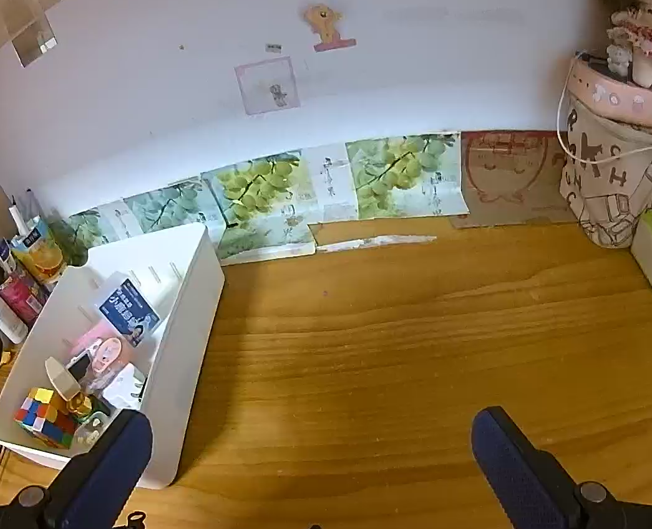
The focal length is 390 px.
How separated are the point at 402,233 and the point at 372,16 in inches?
10.57

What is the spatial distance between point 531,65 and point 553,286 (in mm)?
247

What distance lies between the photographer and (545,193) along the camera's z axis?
452 mm

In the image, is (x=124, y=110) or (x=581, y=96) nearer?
(x=581, y=96)

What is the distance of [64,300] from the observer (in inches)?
17.83

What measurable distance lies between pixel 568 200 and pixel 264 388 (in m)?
0.44

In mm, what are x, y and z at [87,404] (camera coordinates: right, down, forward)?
(-281, 161, 367)

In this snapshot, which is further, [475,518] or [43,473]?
[43,473]

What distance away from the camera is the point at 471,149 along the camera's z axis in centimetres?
44.3

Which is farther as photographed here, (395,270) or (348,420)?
(395,270)

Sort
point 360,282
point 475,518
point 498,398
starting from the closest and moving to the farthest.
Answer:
point 475,518 → point 498,398 → point 360,282

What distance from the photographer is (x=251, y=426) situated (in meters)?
0.34

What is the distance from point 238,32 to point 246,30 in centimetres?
1.1

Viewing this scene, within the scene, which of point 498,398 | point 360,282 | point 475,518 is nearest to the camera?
point 475,518

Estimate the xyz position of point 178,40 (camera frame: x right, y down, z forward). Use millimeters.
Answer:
(-183, -289, 405)

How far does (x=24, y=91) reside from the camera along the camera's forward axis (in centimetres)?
41.8

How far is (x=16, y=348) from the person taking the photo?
500mm

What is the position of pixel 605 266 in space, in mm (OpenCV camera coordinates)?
(327, -2, 364)

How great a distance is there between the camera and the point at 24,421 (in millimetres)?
318

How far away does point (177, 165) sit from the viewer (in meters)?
0.53

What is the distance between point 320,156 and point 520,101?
0.27 meters

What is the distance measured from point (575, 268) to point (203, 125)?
0.51 m

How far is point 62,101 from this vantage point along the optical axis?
0.44 metres
